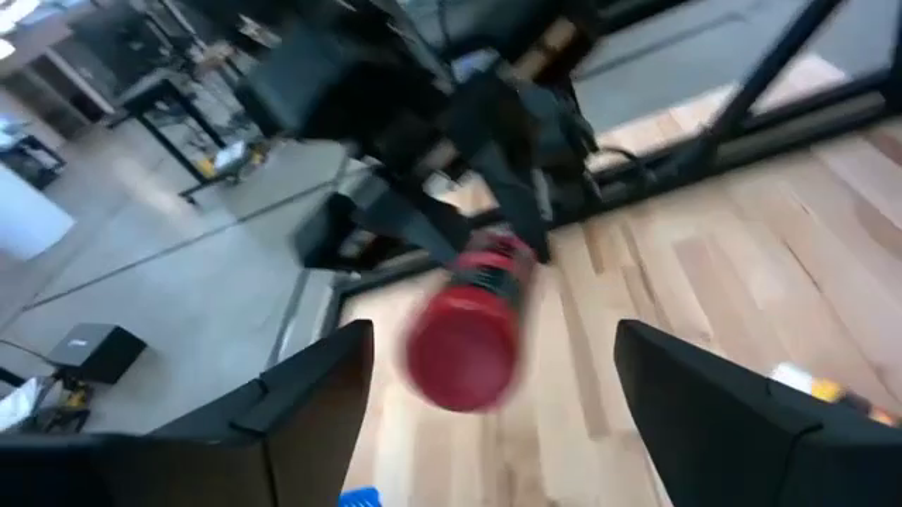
Jaw opening for the red bottle?
(1) 8 millimeters (2) 15 millimeters (3) 27 millimeters
-> 3
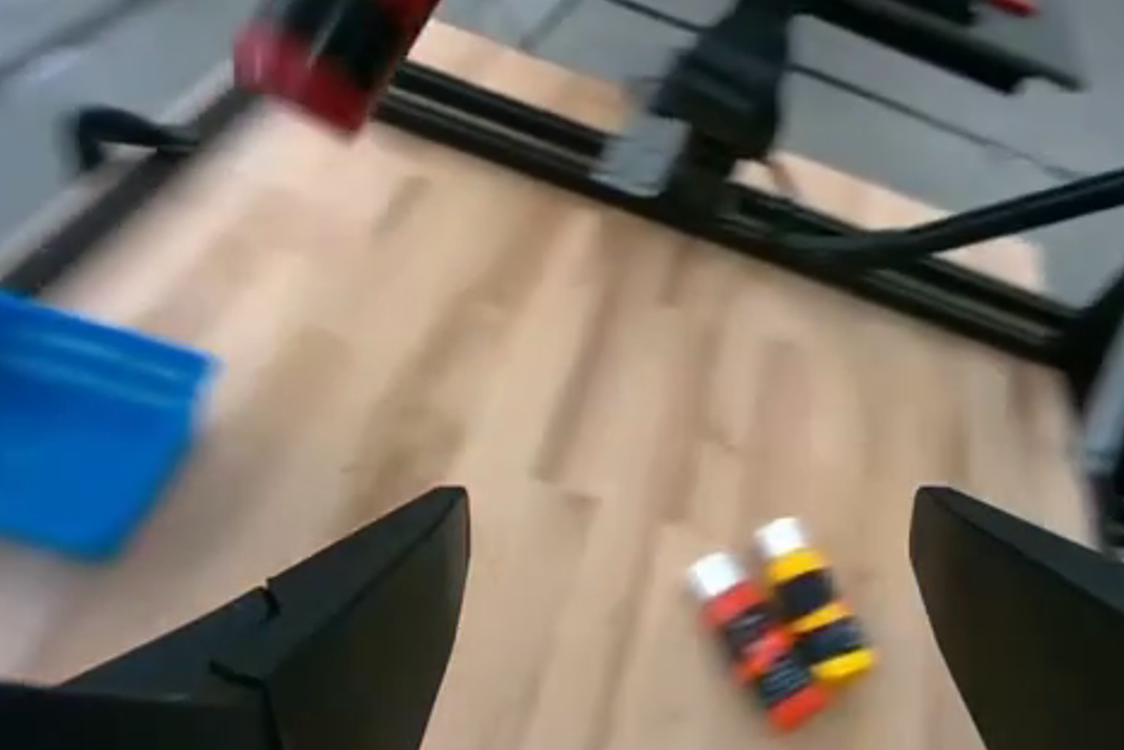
Jaw opening for the red paint bottle at column 773, row 674?
(1) 73 millimeters (2) 35 millimeters
-> 2
